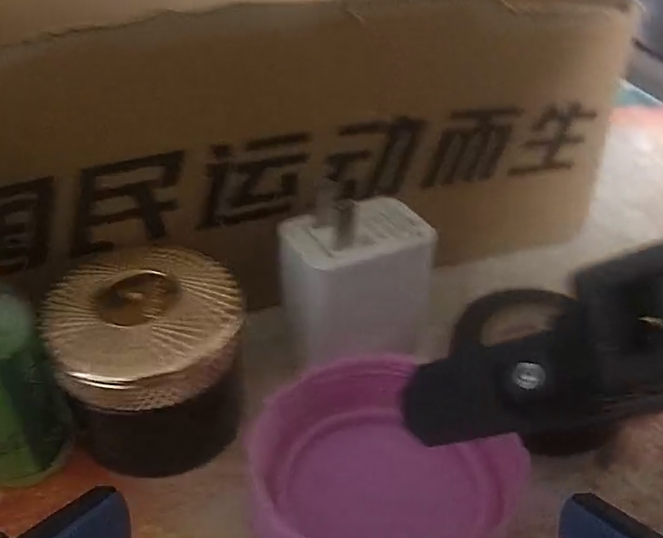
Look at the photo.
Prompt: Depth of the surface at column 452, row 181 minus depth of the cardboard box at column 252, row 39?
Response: The surface at column 452, row 181 is more remote from the camera than the cardboard box at column 252, row 39 by 59 millimeters.

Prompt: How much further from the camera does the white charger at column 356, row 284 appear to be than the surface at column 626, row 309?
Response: From the camera, the white charger at column 356, row 284 is more distant than the surface at column 626, row 309 by 107 millimeters.

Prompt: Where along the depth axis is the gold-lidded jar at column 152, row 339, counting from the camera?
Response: The distance between the camera and the gold-lidded jar at column 152, row 339 comes out to 166 millimeters.

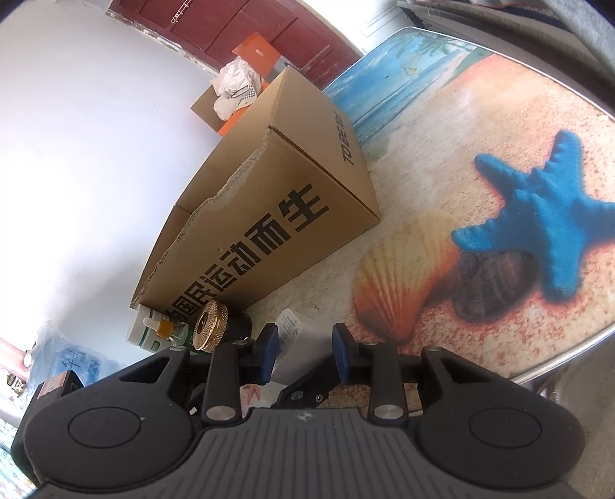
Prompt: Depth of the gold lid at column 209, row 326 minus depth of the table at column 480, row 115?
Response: The gold lid at column 209, row 326 is more remote from the camera than the table at column 480, row 115 by 85 millimeters.

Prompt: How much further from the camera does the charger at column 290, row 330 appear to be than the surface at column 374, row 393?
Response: From the camera, the charger at column 290, row 330 is more distant than the surface at column 374, row 393 by 71 millimeters.

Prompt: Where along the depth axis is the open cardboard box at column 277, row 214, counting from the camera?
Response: The distance between the camera and the open cardboard box at column 277, row 214 comes out to 203 millimeters.

